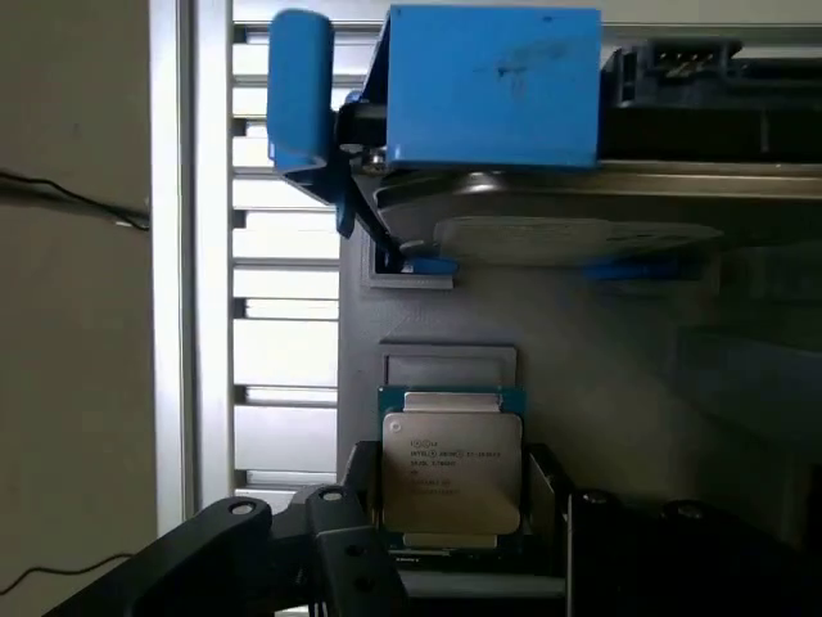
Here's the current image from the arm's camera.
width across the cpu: 0.038 m.
